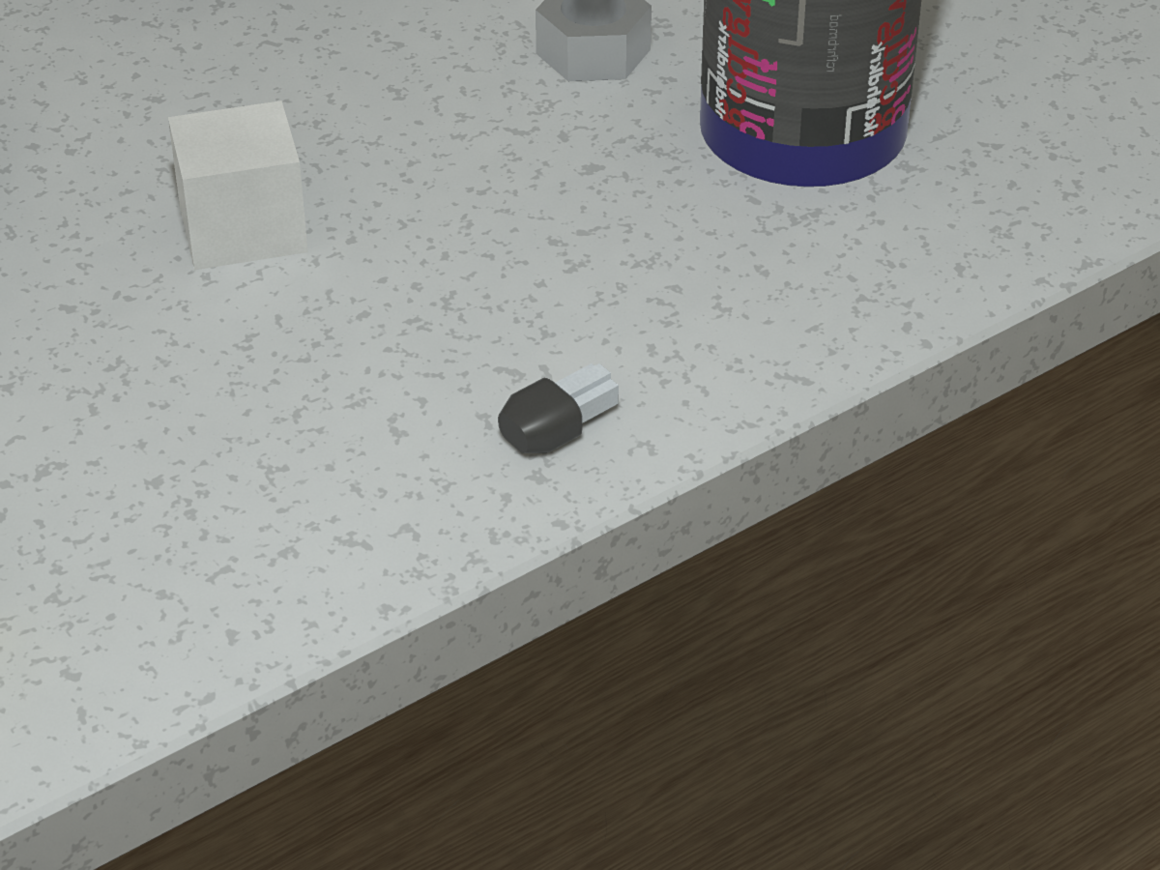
camera to the block near (239, 185) distance pls
Reply in plain English.
28.7 inches from the camera.

Tell me how far into the scene the nut near (593, 37) sits, measured from the camera. Reply in plain English.
Roughly 31.6 inches from the viewpoint.

Please identify which of the plug near (556, 409) and point (282, 15) is nearest the camera. Reply in plain English.
The plug near (556, 409) is closer.

Say the depth of point (103, 788). Reply in plain English.
I'd estimate 23.8 inches.

